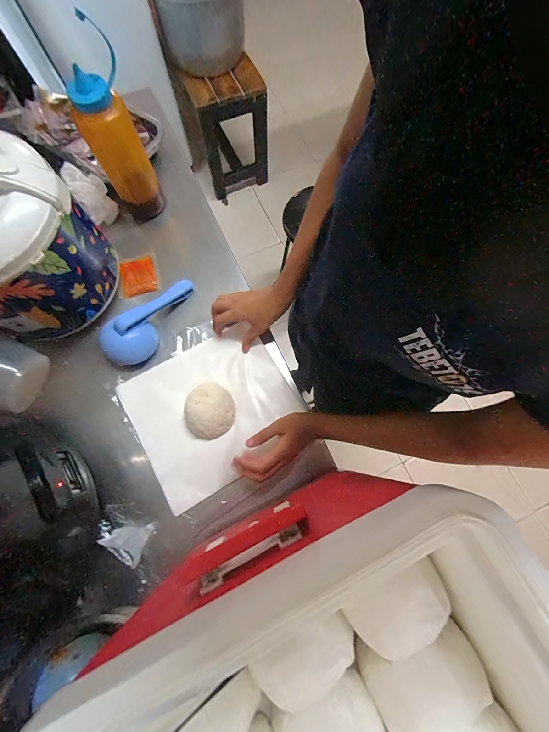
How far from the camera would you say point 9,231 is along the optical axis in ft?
1.257

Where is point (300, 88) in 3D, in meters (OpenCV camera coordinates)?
(0.131, -1.380, 1.483)

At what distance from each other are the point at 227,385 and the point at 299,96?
5.570ft

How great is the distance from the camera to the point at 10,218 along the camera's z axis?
38.0cm

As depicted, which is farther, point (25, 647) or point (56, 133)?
point (56, 133)

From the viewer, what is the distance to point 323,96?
5.063 ft

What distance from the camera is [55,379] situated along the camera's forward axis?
21.14 inches

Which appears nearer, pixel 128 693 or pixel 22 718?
pixel 128 693

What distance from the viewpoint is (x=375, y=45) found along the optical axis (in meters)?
0.261

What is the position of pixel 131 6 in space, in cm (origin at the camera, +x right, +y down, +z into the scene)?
(-48.9, -123.0, 102.1)

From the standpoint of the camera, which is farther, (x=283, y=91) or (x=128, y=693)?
(x=283, y=91)

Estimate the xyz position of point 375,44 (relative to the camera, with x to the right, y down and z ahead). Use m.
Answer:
(0.088, -0.280, 0.261)

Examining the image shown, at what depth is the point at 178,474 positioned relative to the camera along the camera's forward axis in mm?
513

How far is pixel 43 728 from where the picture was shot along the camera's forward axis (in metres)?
0.152

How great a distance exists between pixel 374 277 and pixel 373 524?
1.098ft

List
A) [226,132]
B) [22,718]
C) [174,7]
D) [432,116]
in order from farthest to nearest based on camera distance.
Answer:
[226,132] → [174,7] → [22,718] → [432,116]

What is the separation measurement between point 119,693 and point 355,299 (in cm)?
44.2

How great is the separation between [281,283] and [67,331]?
1.254 feet

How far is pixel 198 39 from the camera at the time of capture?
1.278m

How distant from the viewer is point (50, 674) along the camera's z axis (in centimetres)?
38.0

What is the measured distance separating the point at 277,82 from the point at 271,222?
59.9 cm

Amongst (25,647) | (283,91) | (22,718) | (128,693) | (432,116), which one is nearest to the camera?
(128,693)

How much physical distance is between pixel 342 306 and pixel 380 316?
5.7cm
